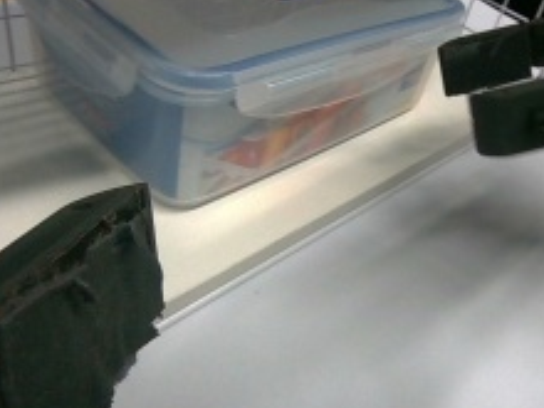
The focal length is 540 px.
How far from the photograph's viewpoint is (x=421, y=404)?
0.193 m

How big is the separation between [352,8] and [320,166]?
7.7 cm

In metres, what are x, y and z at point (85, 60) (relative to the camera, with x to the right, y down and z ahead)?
(-0.068, -0.053, 0.211)

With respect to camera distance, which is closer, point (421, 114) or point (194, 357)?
point (194, 357)

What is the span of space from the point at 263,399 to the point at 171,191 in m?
0.088

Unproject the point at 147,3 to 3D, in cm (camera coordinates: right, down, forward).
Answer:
(-4.5, -7.5, 20.8)

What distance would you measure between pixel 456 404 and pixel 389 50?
15.6 centimetres

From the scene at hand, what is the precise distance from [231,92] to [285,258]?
3.15 inches

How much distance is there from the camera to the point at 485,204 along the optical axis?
29.0 cm

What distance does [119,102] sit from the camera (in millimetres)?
216

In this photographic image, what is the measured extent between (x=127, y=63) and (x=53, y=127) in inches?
3.16

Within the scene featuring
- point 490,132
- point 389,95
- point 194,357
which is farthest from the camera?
point 389,95

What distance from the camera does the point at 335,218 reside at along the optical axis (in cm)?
25.3

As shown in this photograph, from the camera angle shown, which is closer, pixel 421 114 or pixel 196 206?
pixel 196 206

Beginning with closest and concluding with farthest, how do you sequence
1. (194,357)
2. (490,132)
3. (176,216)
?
(490,132) → (194,357) → (176,216)

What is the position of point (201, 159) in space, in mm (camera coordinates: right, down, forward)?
(-26, -17, 213)

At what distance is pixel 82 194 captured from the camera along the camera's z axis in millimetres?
229

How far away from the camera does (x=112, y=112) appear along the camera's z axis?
22.5 cm

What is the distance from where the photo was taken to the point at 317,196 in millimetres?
251

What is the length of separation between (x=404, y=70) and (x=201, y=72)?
0.131 m

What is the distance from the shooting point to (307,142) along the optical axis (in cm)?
25.7

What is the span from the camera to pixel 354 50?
22.5 centimetres
